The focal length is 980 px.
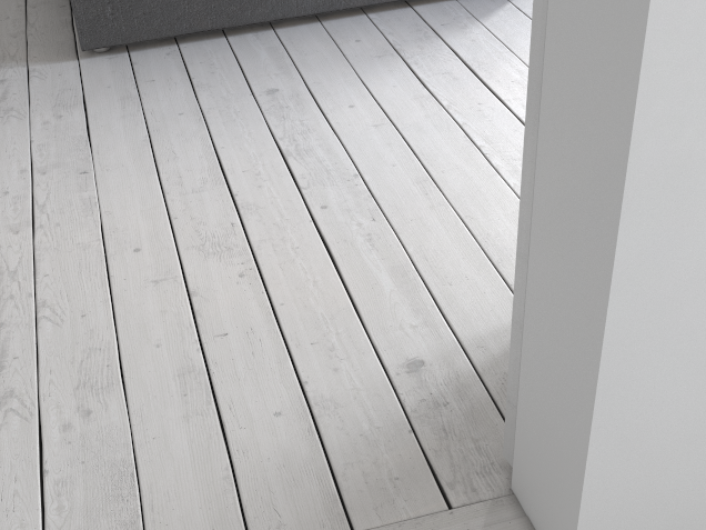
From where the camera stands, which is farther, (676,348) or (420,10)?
(420,10)

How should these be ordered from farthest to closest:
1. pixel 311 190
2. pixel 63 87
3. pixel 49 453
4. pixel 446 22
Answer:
pixel 446 22 > pixel 63 87 > pixel 311 190 > pixel 49 453

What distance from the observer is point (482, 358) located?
2.04 meters

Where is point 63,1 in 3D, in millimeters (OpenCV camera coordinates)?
(-1151, -1047, 3875)

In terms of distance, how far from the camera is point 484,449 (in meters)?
1.83

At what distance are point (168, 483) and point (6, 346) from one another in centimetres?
59

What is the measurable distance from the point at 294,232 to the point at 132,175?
1.87ft

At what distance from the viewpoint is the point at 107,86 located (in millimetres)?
3209

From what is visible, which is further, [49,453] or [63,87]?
[63,87]

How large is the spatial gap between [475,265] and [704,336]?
1002mm

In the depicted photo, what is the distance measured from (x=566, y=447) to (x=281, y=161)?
1489 millimetres

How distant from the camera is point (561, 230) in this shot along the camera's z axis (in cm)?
133

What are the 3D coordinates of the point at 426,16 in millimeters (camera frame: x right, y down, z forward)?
(265, -895, 3562)

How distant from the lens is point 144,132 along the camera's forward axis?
292 cm

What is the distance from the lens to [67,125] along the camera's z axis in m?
2.99

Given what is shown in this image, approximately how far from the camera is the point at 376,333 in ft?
6.93

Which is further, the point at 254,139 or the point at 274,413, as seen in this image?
the point at 254,139

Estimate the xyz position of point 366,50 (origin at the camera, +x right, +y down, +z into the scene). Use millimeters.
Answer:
(46, -727, 3350)

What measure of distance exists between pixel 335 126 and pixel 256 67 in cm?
53

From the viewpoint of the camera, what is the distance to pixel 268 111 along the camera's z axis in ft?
9.85

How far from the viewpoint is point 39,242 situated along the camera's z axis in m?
2.46

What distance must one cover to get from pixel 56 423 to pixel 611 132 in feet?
4.15

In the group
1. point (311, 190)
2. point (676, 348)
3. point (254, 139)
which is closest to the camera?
point (676, 348)
